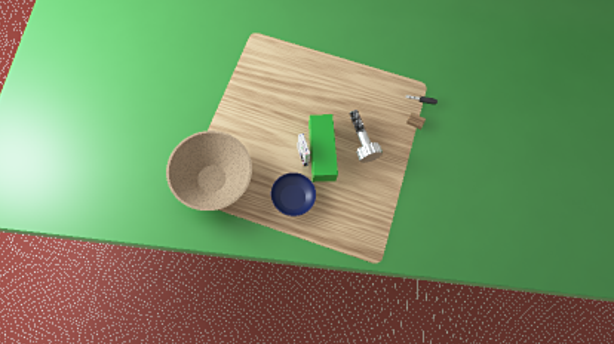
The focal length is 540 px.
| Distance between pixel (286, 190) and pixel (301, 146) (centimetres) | 9.2 |
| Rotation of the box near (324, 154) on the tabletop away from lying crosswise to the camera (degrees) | 87 |
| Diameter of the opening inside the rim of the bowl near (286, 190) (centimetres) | 8.3 |
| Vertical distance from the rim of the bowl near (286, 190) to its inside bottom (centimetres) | 2.0 |
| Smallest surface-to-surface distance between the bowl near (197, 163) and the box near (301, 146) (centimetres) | 10.0 |
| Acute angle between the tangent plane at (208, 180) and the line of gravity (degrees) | 89 |
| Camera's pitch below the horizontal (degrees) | 69 |
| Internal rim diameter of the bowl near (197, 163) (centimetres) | 15.1 |
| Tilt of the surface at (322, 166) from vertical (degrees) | 88 |
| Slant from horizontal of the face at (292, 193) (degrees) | 1 |
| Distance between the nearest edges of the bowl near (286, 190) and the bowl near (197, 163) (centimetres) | 4.9 |
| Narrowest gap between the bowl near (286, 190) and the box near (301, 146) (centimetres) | 2.4 |
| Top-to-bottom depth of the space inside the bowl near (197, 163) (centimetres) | 5.0 |
